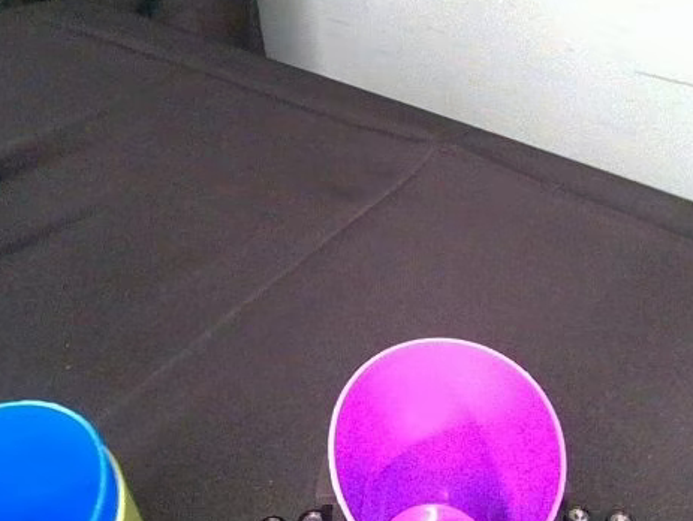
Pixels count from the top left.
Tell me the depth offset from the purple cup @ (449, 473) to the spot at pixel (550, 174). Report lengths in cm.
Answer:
19.4
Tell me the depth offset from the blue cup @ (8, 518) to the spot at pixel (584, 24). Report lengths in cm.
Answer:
42.2
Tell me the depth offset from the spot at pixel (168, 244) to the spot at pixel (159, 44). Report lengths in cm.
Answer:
24.5
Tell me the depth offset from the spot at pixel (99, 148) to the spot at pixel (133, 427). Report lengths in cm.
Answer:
-19.4
